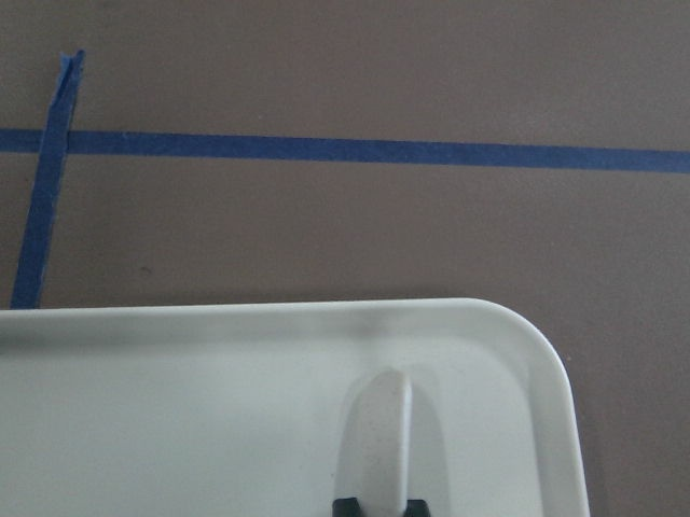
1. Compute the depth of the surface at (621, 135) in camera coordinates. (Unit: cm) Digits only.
21.0
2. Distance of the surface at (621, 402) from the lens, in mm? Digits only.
179
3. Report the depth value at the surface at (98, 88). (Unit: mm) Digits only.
201
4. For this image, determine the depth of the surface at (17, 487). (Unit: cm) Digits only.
15.8
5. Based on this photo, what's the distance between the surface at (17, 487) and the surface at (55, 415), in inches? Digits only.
0.9
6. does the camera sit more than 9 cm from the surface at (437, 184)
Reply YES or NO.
YES.
